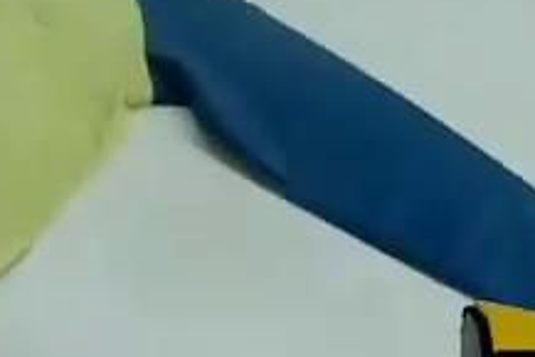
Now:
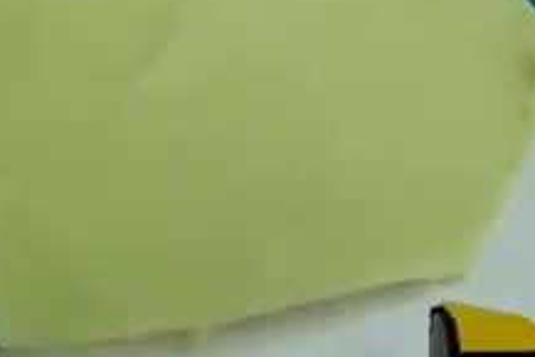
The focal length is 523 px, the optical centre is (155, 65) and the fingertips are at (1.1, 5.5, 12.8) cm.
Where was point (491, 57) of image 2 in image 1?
[81, 96]
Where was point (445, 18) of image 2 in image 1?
[46, 68]
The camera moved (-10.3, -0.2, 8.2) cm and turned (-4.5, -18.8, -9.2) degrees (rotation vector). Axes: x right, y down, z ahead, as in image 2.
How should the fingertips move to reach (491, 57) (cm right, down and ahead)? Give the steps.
In image 1: (81, 96)
Lens distortion: too large to triangulate
Estimated depth ≈ 20.7 cm
Right of the camera ≈ 15.7 cm
Down from the camera ≈ -0.4 cm
Offset = (right, down, depth) - fingertips = (15.7, -0.4, 20.7) - (1.1, 5.5, 12.8) = (14.6, -5.9, 7.9) cm
If I closed now, would that point be between the fingertips? no
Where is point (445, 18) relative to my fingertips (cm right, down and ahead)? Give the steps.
In image 1: (46, 68)
Lens distortion: too large to triangulate
Estimated depth ≈ 22.9 cm
Right of the camera ≈ 14.3 cm
Down from the camera ≈ -2.3 cm
Offset = (right, down, depth) - fingertips = (14.3, -2.3, 22.9) - (1.1, 5.5, 12.8) = (13.2, -7.8, 10.1) cm
If I closed now, would that point be between the fingertips? no
